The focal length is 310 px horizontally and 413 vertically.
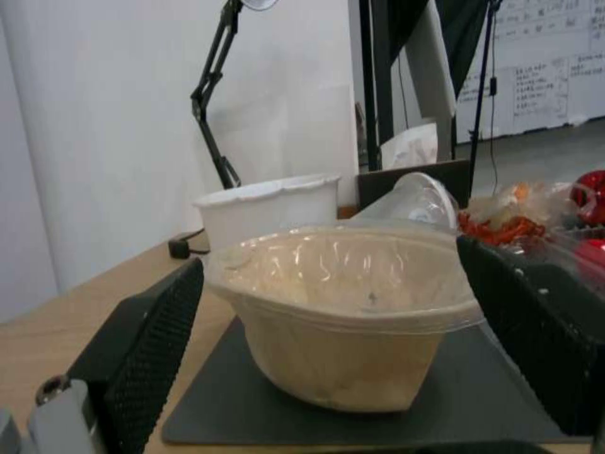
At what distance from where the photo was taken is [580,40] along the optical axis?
2146mm

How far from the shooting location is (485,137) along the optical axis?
7.443 ft

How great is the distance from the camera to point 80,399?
0.206 ft

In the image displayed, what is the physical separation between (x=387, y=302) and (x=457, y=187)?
0.48m

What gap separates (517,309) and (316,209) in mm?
317

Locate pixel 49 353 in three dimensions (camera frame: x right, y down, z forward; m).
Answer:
(-0.267, 0.097, 0.322)

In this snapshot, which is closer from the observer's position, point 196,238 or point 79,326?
point 79,326

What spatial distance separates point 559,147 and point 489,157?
21.29 inches

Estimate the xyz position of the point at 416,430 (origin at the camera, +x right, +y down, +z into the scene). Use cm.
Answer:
(6.3, 8.2, 16.8)

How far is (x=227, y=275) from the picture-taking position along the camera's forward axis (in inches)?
9.43

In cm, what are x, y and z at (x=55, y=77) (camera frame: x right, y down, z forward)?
(-65.8, -31.0, 81.2)

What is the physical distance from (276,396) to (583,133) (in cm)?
325.6

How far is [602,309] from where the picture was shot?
7.2 cm

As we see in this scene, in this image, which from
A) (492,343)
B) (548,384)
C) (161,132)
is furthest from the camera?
(161,132)

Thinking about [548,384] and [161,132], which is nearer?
[548,384]

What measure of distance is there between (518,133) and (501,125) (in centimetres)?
13.4

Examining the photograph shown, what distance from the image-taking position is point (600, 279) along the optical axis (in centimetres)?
24.6

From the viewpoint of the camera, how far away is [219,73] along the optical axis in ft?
2.02

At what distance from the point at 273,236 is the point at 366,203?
0.40 m

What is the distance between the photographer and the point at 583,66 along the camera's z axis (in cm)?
216.4

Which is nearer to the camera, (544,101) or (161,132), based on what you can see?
(161,132)

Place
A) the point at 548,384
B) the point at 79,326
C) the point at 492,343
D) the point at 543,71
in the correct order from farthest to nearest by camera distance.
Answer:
the point at 543,71 → the point at 79,326 → the point at 492,343 → the point at 548,384

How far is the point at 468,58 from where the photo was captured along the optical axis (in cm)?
119.4
